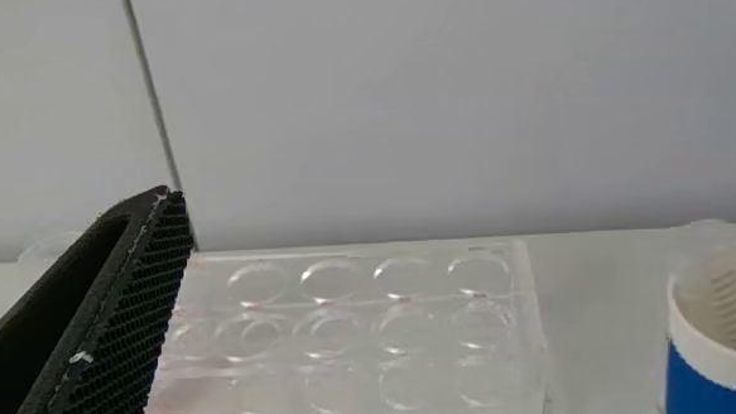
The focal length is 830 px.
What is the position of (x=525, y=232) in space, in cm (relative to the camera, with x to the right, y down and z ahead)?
(10.9, 1.8, 55.9)

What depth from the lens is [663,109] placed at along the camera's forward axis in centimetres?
50.3

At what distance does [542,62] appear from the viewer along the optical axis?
48.7 centimetres

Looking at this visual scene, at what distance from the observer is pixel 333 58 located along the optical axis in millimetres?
489

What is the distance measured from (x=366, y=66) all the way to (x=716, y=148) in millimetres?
232

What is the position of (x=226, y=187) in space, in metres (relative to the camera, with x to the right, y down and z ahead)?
(-0.090, -0.012, 0.544)

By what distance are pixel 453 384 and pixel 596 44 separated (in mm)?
216

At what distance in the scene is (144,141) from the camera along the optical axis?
52.5 centimetres

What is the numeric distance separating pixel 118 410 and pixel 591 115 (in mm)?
449

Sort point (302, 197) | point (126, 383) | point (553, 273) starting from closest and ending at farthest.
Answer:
point (126, 383), point (553, 273), point (302, 197)

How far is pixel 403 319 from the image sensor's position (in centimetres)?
46.1

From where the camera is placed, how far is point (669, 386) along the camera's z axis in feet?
1.231

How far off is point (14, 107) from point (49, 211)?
0.077 m

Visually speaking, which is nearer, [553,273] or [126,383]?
[126,383]

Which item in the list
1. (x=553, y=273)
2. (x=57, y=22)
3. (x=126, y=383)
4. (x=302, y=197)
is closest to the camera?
(x=126, y=383)

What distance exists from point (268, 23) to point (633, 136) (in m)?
0.236

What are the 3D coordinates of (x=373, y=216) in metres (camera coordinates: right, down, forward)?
(0.005, 0.007, 0.554)

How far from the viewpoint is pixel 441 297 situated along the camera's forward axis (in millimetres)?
478

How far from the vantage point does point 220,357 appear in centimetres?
45.9

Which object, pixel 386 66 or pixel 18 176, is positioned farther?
pixel 18 176

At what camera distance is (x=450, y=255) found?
52.0cm

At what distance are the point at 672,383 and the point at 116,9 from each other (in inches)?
14.03

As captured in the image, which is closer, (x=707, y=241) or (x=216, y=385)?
(x=216, y=385)
